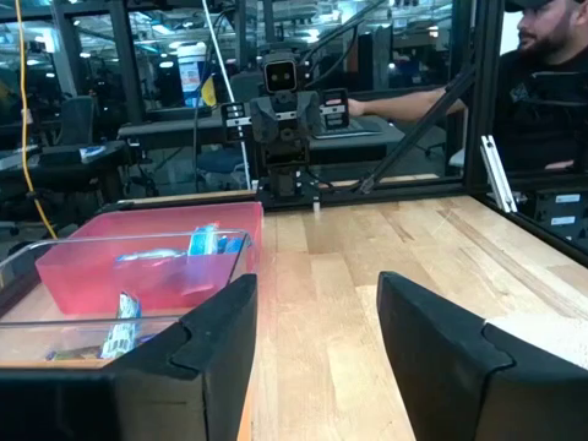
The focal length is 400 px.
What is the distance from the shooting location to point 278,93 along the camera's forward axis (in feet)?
1.925

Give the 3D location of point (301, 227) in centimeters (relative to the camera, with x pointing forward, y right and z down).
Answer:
(69.6, 1.3, 1.2)

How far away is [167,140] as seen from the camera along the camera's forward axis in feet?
3.446

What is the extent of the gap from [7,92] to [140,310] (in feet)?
11.331

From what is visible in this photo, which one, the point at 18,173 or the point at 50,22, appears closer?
the point at 18,173

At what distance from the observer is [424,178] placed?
2.805 ft

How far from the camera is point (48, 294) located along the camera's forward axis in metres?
0.488

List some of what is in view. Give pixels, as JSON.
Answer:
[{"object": "person", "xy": [549, 47]}]

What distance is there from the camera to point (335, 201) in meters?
0.790

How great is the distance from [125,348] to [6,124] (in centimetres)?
345.3

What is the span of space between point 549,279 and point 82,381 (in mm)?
547

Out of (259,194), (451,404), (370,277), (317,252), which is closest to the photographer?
(451,404)

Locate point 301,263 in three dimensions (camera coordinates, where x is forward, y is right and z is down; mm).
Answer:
(560, 11, 61)

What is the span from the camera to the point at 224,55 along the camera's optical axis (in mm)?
1279

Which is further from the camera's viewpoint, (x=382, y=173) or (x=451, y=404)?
(x=382, y=173)

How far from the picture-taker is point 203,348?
0.211 ft

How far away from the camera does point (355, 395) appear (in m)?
0.326

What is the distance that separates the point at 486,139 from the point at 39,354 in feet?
2.556
